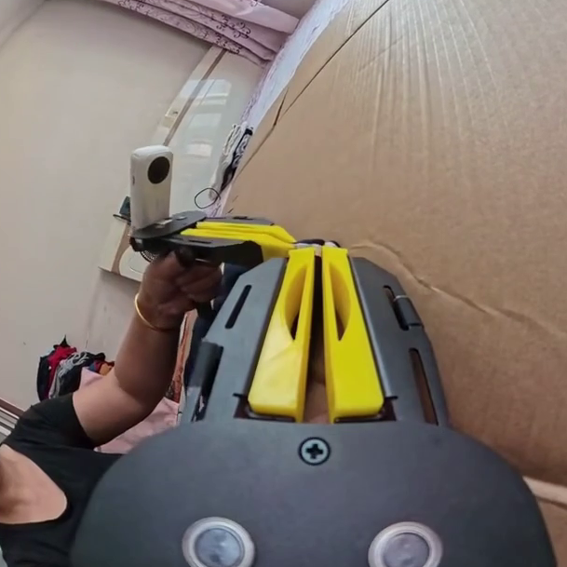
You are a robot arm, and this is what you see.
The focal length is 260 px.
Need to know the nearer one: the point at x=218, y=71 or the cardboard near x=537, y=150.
The cardboard near x=537, y=150 is closer.
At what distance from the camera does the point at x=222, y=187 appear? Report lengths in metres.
Roughly 1.472 metres from the viewpoint.
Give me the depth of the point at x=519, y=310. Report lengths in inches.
I'd say 3.1 inches.
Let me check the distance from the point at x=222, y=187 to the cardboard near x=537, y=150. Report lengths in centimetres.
Approximately 156.4 centimetres.
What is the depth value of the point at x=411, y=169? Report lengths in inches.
About 6.2 inches from the camera.
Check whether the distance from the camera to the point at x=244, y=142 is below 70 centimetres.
No.
